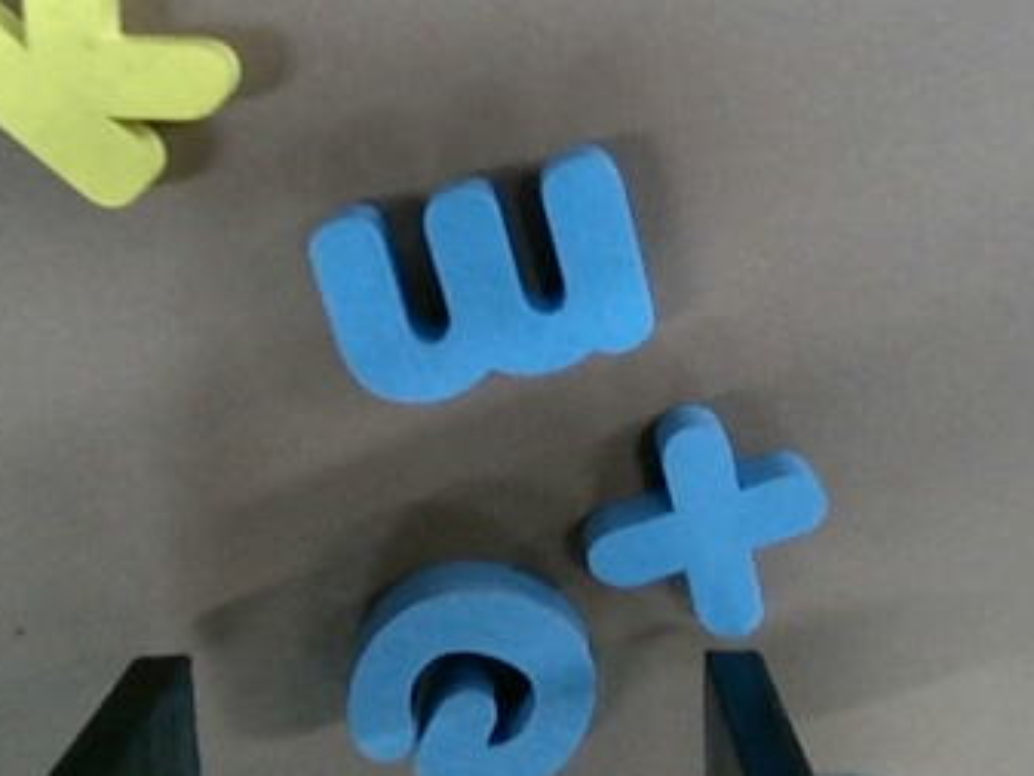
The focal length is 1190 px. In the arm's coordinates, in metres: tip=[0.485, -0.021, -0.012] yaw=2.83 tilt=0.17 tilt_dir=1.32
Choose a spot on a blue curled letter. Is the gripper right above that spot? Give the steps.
Blue curled letter: at (467, 627)
Going straight down, the gripper lands at: (447, 703)
Error right in the image ~ 0.004 m
Error up in the image ~ 0.019 m
Image right, in the arm's axes = (cos(yaw), sin(yaw)) = (cos(2.83), sin(2.83)) = (-0.952, 0.307)
Image up, in the arm's axes = (-sin(yaw), cos(yaw)) = (-0.307, -0.952)
Move = error right * image right + error up * image up = 0.004 * (-0.952, 0.307) + 0.019 * (-0.307, -0.952) = (-0.010, -0.017) m
New position = tip + move = (0.485, -0.021) + (-0.010, -0.017) = (0.475, -0.038) m
Distance to move = sqrt((-0.010)**2 + (-0.017)**2) = 0.01972 m
Lined up (within 0.02 m)? 0.01972 < 0.02, so yes
